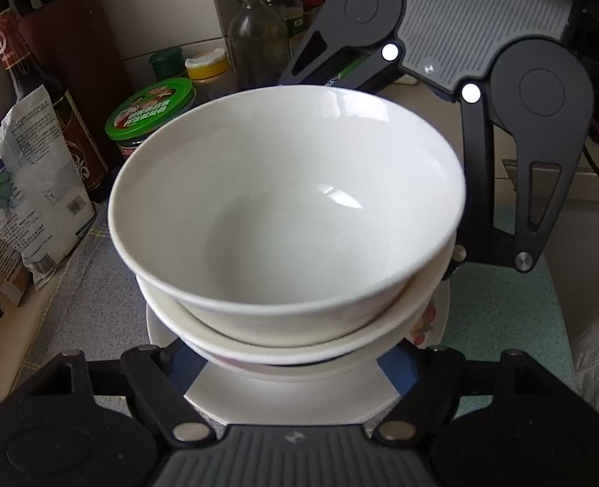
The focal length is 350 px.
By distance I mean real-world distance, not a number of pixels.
distance the spot at (360, 215) to the spot at (105, 247):
26.7 cm
the spot at (207, 113) z-depth:
13.0 cm
closer to camera (the spot at (192, 277) vs the spot at (572, 361)):
the spot at (192, 277)
